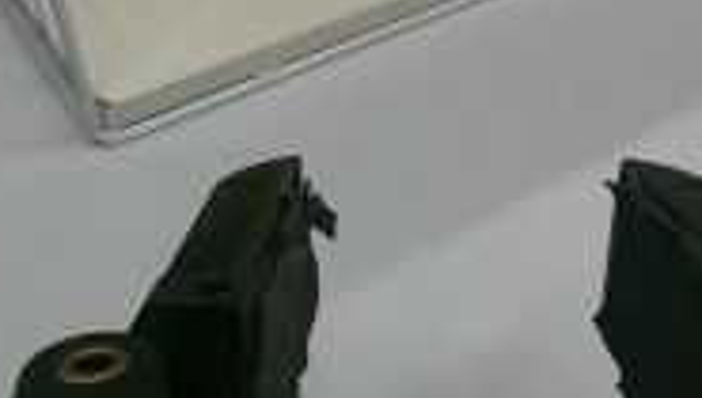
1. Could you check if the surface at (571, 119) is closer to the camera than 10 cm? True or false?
false
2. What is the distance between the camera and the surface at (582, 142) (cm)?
24.7 cm
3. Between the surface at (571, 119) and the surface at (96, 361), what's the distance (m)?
0.204 m
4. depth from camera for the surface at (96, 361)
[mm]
75 mm
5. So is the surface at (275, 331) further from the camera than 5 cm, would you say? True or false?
true
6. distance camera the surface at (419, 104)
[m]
0.259 m
